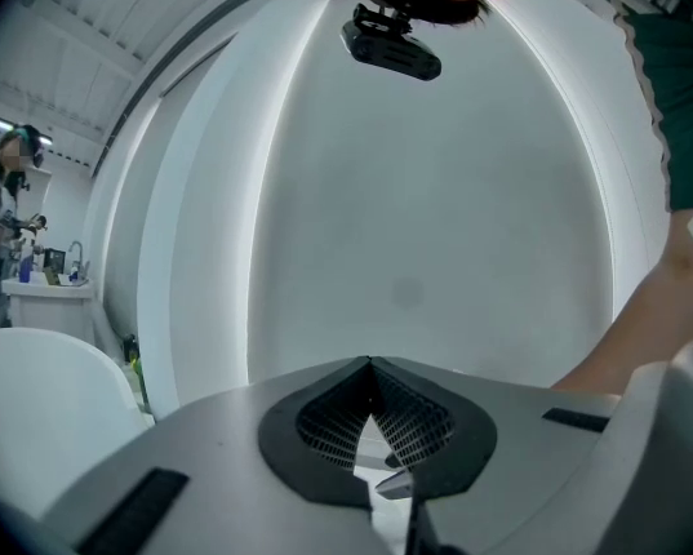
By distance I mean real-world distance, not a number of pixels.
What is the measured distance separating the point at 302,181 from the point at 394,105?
273mm

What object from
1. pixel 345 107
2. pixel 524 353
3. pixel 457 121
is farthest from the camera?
pixel 345 107

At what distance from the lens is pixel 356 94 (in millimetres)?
365

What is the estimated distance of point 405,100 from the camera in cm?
32.4

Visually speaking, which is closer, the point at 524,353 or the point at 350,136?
the point at 524,353

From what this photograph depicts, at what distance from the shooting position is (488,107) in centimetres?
26.0

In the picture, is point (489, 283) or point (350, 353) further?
point (350, 353)

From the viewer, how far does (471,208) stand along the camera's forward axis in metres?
0.28

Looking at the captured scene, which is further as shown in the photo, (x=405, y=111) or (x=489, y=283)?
(x=405, y=111)

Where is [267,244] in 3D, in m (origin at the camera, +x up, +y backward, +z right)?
(0.072, -0.422, -0.177)

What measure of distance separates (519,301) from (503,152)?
0.918 feet

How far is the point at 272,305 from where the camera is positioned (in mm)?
411

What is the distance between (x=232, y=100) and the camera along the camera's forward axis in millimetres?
323

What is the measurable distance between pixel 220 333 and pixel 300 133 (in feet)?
1.64

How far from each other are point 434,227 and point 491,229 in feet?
0.33

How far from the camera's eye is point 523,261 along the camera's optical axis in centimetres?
25.2

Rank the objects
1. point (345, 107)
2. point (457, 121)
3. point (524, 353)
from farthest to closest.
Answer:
1. point (345, 107)
2. point (457, 121)
3. point (524, 353)

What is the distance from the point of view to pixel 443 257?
11.88 inches

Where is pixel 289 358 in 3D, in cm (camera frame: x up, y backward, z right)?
(-17.0, -39.5, -12.1)

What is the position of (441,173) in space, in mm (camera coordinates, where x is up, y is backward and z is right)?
(190, -302, 173)

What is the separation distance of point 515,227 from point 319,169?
0.40 m

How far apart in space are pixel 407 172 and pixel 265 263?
0.35 m

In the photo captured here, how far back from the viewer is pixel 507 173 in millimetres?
257
